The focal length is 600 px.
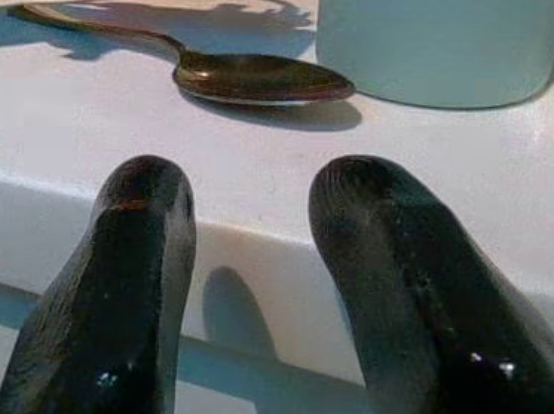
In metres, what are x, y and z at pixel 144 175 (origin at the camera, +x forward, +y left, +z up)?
(0.099, 0.022, 0.005)

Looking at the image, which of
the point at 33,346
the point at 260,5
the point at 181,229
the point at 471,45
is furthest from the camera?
the point at 260,5

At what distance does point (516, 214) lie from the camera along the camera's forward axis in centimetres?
13.3

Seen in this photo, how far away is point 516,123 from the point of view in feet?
0.573

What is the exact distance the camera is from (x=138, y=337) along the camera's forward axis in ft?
0.202

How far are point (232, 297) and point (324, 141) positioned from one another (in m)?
0.053

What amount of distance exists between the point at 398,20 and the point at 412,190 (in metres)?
0.100

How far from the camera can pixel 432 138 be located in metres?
0.166

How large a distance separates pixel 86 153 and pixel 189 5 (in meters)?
0.172

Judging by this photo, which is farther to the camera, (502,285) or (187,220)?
(187,220)

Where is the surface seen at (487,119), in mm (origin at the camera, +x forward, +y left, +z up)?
(177, -60, 25)

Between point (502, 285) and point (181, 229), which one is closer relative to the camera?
point (502, 285)

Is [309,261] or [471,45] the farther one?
[471,45]

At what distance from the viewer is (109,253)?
0.234 ft

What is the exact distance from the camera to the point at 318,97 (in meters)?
0.167

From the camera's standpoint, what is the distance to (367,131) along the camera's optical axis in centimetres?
16.8

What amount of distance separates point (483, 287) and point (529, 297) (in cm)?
4.6

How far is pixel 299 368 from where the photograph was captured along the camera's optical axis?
5.51 inches

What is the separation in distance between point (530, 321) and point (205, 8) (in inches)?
10.13

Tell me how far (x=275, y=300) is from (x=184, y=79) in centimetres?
8.5

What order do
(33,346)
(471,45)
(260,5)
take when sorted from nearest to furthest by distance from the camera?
1. (33,346)
2. (471,45)
3. (260,5)

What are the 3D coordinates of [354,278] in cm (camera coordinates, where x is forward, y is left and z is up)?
(9.7, -1.2, -1.1)

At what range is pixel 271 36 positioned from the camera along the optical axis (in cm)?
25.0
